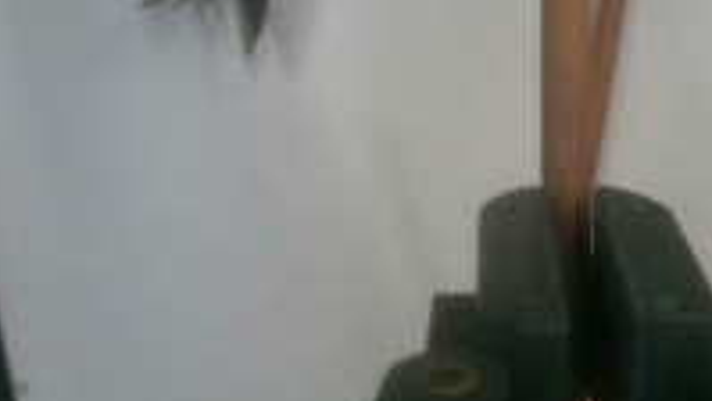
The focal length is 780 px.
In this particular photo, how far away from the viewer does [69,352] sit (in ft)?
0.660

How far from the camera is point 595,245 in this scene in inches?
3.46

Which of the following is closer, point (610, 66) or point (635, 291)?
point (635, 291)

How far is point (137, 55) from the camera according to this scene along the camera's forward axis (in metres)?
0.215

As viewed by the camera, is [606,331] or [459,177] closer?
[606,331]

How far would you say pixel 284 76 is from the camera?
0.678 feet

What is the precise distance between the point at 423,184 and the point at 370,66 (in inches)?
1.36

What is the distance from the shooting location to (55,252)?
8.16 inches

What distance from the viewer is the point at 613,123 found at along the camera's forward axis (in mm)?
189

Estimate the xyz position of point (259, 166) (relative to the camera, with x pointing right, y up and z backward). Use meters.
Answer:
(-0.023, 0.009, -0.203)

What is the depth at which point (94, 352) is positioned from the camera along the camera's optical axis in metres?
0.200

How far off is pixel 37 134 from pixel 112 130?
1.9 cm

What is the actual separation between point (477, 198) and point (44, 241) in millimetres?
107

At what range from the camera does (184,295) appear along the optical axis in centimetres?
19.9

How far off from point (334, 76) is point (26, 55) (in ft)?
0.265

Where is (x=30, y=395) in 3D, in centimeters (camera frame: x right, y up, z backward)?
(-7.5, -4.6, -20.1)

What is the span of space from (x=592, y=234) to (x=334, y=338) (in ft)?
0.359

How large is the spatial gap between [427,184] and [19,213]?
4.00 inches

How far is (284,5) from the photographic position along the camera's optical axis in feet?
0.691

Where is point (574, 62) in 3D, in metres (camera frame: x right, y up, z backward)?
(0.025, 0.016, -0.087)
